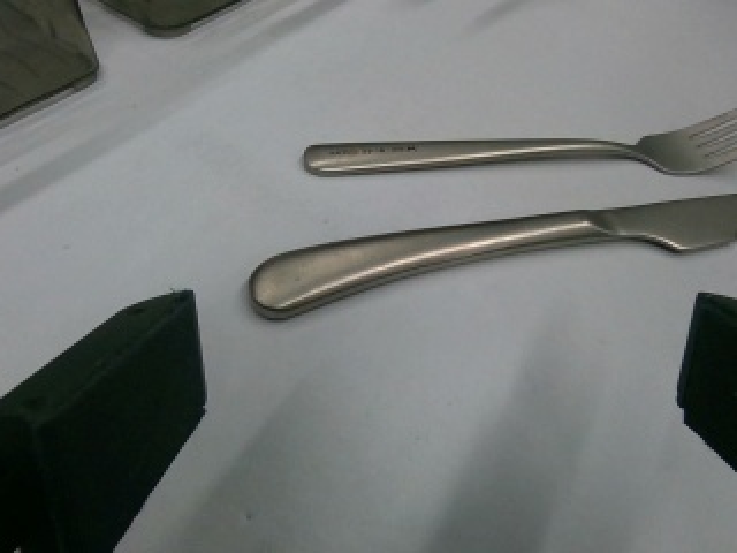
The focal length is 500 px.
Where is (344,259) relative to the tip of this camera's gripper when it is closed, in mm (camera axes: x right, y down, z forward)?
(-23, -12, 32)

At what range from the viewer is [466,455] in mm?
119

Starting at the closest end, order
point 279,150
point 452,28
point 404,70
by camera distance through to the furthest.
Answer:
point 279,150 → point 404,70 → point 452,28

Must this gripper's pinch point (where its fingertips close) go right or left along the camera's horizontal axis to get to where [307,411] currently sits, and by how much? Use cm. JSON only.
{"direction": "left", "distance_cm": 3.1}

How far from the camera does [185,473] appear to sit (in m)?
0.111

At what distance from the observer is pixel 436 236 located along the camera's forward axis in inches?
6.04

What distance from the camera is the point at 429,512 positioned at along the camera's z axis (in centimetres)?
11.1

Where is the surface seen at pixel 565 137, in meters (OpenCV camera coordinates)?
(0.079, -0.056, 0.196)

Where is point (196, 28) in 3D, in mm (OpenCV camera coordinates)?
(-71, -102, 209)

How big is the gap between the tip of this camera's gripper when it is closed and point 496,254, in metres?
0.049

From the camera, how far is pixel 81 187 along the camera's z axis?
155mm

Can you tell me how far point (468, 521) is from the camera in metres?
0.111

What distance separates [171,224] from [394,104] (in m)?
0.097

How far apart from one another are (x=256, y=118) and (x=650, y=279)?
146 millimetres

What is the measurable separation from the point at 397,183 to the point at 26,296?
11.1 cm

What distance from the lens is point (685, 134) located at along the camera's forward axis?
0.200 m

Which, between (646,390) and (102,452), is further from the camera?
(646,390)

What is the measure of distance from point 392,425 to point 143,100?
14.3 centimetres

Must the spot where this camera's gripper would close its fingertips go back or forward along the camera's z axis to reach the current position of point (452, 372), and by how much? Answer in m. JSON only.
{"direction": "forward", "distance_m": 0.019}

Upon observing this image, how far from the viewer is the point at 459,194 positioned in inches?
6.68

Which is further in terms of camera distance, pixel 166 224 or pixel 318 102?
pixel 318 102

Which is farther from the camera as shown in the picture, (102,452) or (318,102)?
(318,102)

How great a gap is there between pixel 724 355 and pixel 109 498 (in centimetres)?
8.9

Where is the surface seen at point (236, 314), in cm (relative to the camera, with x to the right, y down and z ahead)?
(-3.5, 1.0, 13.5)

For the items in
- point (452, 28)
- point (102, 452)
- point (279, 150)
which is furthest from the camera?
point (452, 28)

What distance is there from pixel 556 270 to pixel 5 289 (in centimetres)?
15.4

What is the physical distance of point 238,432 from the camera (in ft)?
0.386
